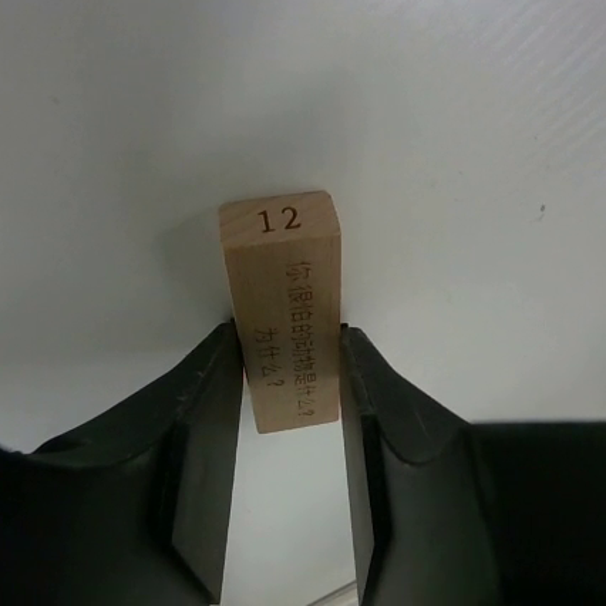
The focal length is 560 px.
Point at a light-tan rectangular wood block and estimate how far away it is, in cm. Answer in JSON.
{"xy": [279, 239], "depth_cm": 11.2}
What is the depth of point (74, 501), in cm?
4.8
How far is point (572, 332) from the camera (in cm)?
18.4
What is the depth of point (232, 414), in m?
0.121
